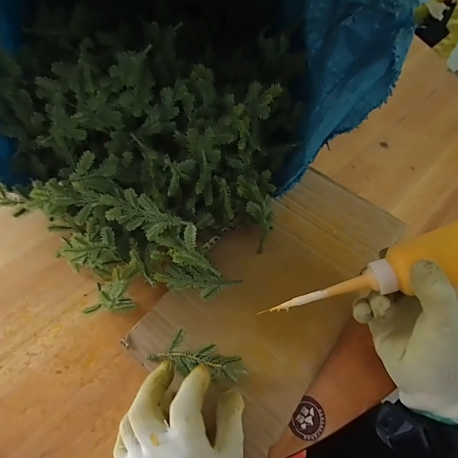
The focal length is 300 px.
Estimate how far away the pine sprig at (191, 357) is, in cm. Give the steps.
Endpoints: (148, 356), (247, 371)
True size ≈ 9.4 cm
Size in the image = √((247 - 148)² + (371 - 356)²) = 100 px
Distance from the camera = focal length · true size / size in the image = 300 · 9.4 / 100 = 28.2 cm
